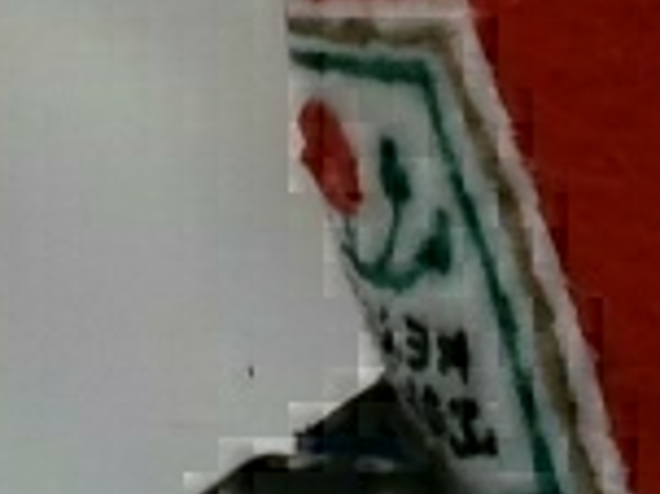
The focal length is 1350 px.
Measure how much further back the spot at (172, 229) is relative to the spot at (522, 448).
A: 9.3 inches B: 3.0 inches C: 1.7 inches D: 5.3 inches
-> D
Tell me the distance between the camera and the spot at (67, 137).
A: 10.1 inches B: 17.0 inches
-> A
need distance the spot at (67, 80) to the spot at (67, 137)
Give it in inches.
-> 0.4 inches
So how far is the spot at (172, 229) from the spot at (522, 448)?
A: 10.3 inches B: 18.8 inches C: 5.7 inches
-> C
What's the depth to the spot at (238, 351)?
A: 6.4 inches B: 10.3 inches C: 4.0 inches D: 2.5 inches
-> B
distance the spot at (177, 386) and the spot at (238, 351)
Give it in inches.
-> 0.5 inches
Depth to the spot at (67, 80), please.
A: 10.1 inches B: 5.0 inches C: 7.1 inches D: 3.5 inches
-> A
